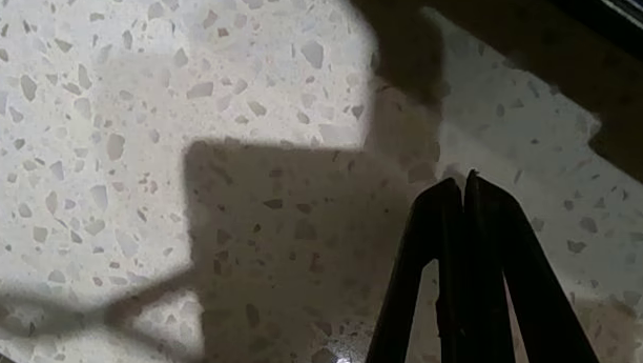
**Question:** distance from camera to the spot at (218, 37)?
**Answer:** About 14 cm.

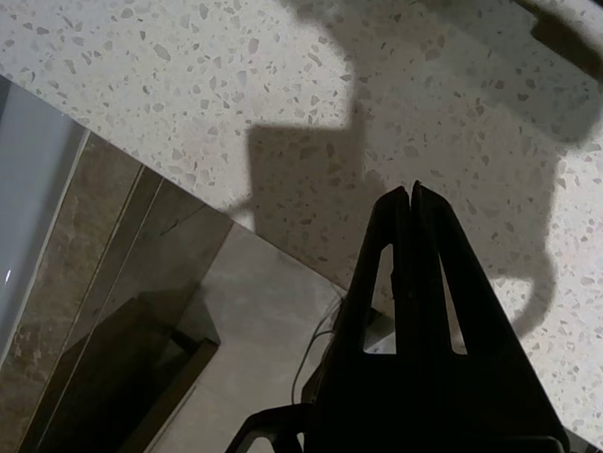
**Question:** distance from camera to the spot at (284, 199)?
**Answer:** About 20 cm.

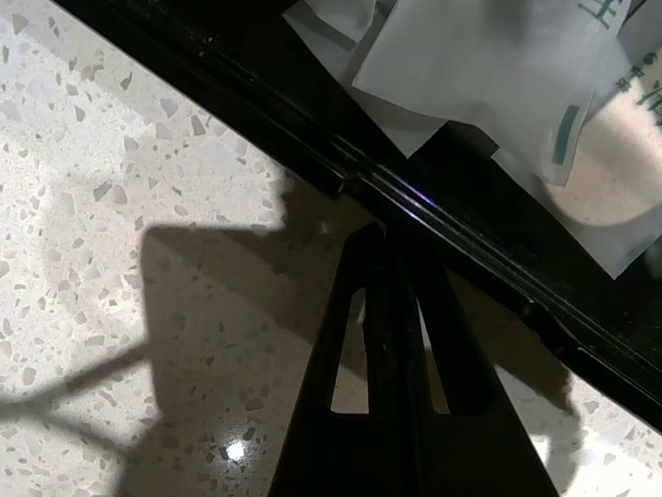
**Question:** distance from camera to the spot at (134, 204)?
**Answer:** About 15 cm.

